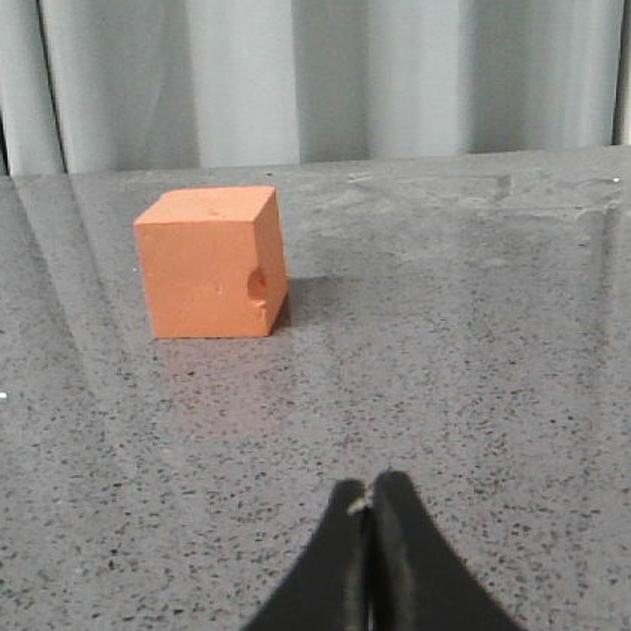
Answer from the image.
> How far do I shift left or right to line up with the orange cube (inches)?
left by 3.2
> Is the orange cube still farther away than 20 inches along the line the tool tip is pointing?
nope
